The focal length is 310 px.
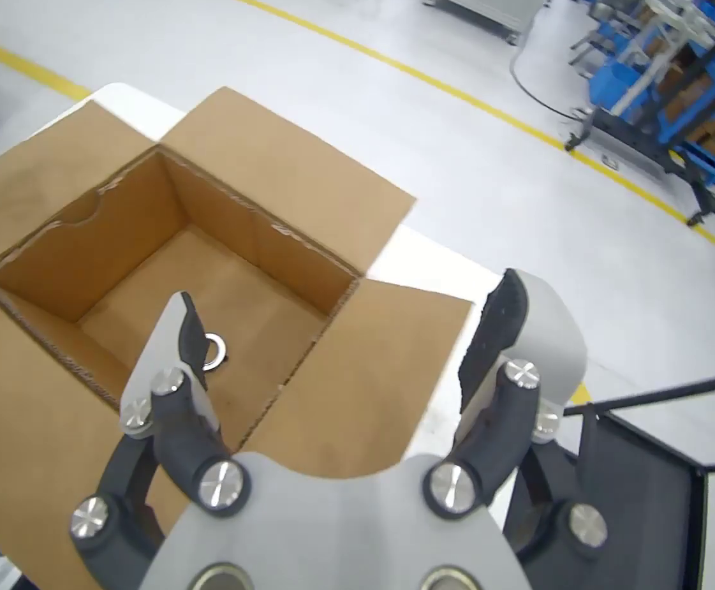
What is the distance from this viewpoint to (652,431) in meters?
1.247

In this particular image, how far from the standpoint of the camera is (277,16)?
1912mm

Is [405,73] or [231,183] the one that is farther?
[405,73]

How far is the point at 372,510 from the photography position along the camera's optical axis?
56 millimetres

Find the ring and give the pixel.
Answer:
[215,350]

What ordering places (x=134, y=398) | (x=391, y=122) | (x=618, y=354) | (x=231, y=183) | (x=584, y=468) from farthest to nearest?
(x=391, y=122) → (x=618, y=354) → (x=584, y=468) → (x=231, y=183) → (x=134, y=398)

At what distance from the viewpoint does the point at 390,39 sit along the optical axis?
82.20 inches

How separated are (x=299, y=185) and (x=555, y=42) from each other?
3947 millimetres

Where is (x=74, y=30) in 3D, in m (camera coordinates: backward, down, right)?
(-1.478, -1.558, -1.670)

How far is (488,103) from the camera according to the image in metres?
2.004

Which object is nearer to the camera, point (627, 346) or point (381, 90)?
point (627, 346)

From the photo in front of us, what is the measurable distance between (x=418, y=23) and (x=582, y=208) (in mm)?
1985

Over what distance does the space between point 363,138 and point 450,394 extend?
1515 millimetres

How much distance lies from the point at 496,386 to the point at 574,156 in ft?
8.476

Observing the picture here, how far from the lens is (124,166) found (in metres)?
0.326

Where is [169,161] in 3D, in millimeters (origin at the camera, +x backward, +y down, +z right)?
(-351, -164, -232)

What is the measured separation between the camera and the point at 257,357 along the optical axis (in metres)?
0.426

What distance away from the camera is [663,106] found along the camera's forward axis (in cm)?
189.9
